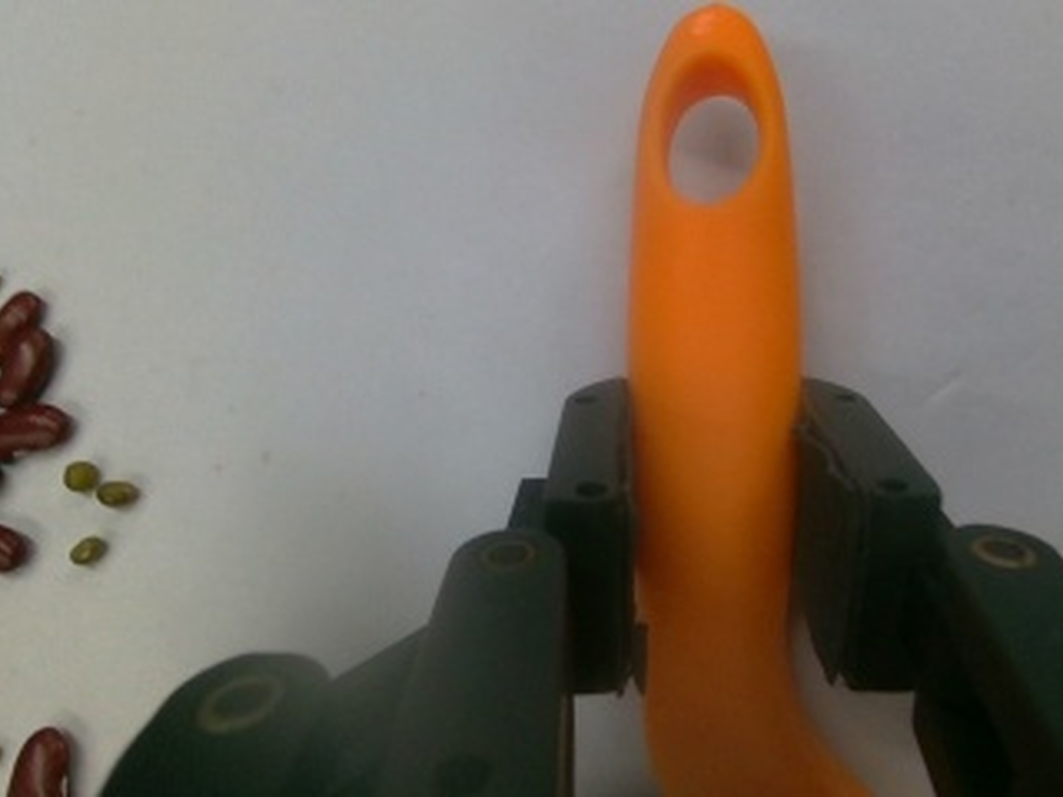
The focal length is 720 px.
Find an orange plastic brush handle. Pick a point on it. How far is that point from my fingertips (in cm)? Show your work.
Where the fingertips would meet: pixel (700, 452), depth ≈ 11.2 cm
Orange plastic brush handle: pixel (715, 297), depth ≈ 8.3 cm
Forward = object depth - fingertip depth = 8.3 - 11.2 = -2.9 cm
Right of the fingertips ≈ -0.1 cm
Down from the fingertips ≈ -2.0 cm
Straight-line distance = √(forward² + right² + down²) = √((-2.9)² + (-0.1)² + (-2.0)²) = 3.5 cm
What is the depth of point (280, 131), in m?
0.14
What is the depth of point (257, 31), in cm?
14.6
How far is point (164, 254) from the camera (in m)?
0.13
